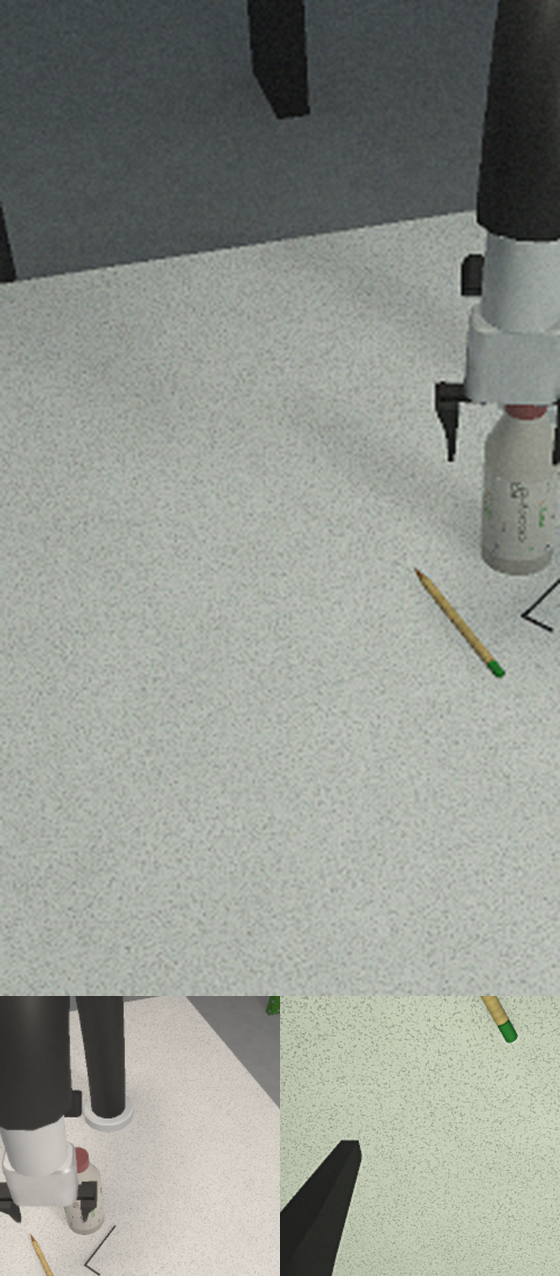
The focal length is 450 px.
Prompt: How far into the scene is the spot at 504,1172, counting from the camera, in centimetres?
Response: 31.5 centimeters

Prompt: How far into the scene is the spot at 429,1175, counting from the camera, in centimetres?
Response: 32.9 centimeters

Prompt: How far into the scene is the spot at 419,1260, counting from the camera, in centimetres?
Response: 40.0 centimeters

